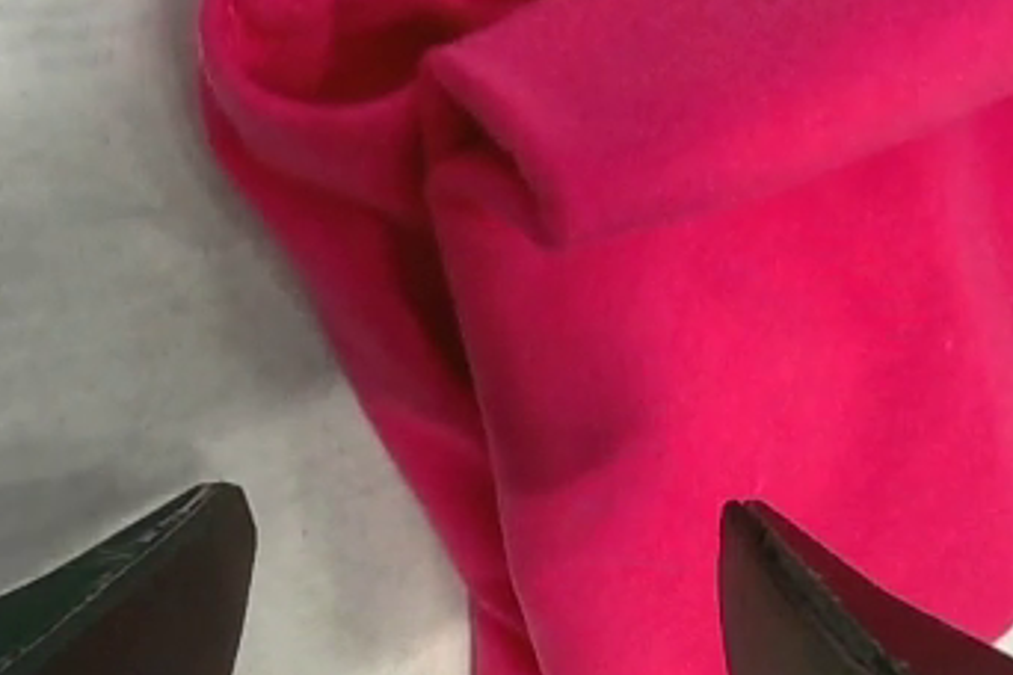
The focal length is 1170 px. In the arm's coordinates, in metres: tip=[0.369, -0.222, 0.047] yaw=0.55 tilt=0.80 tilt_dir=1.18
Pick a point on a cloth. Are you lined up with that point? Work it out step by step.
Cloth: at (910, 131)
Going straight down, the gripper lands at: (343, 429)
Error right in the picture ≈ 0.062 m
Error up in the picture ≈ 0.044 m
Picture right, in the arm's axes = (cos(yaw), sin(yaw)) = (cos(0.55), sin(0.55)) = (0.853, 0.523)
Picture up, in the arm's axes = (-sin(yaw), cos(yaw)) = (-0.523, 0.853)
Move = error right × picture right + error up × picture up = 0.062 × (0.853, 0.523) + 0.044 × (-0.523, 0.853) = (0.030, 0.070) m
Target = tip + move = (0.369, -0.222) + (0.030, 0.070) = (0.399, -0.152) m
Length of the move = √(0.030² + 0.070²) = 0.076 m
Lined up (within 0.02 m)? 0.076 ≥ 0.02, so no
